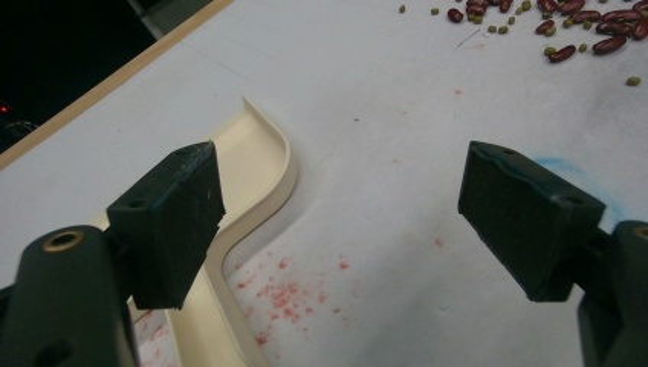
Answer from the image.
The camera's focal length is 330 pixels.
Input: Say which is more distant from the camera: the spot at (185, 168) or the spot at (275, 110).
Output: the spot at (275, 110)
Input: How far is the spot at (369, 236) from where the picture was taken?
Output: around 166 millimeters
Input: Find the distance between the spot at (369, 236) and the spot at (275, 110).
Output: around 128 millimeters
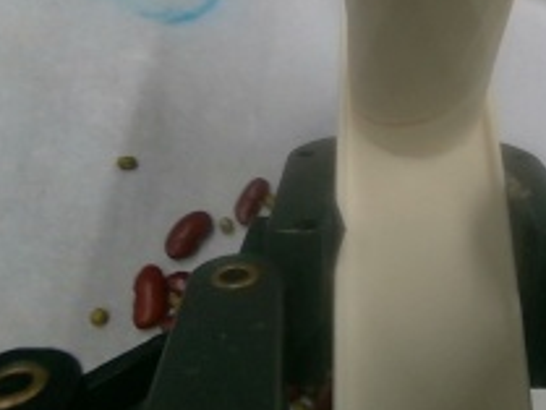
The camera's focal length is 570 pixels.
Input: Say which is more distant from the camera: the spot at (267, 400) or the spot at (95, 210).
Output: the spot at (95, 210)
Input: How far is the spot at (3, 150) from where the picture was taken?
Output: around 170 millimeters
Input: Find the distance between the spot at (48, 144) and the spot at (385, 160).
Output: around 115 millimeters
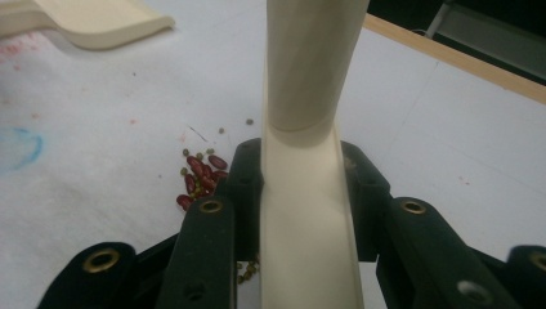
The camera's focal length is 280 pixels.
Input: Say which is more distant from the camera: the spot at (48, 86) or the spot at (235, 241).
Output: the spot at (48, 86)
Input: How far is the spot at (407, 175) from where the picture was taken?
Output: around 225 millimeters
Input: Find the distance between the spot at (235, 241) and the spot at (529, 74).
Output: around 1853 millimeters
